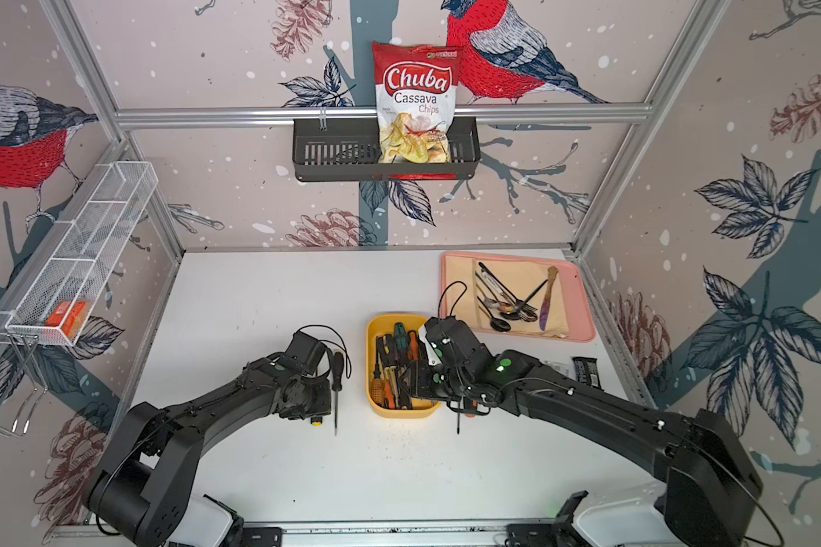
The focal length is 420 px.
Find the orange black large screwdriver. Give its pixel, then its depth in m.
(473, 417), 0.893 m
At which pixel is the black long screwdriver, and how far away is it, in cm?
(338, 370), 94.9 cm
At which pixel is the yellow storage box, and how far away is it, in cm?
(394, 341), 99.6 cm
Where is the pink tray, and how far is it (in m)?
(524, 297), 1.112 m
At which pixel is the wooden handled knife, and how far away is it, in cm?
(553, 271), 116.5 cm
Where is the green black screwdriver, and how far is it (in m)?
(401, 350), 0.980 m
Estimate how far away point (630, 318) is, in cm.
106.2
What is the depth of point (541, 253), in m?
1.222
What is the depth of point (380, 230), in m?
1.245
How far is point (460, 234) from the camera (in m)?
1.253
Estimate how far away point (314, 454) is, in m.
0.862
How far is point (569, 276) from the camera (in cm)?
115.8
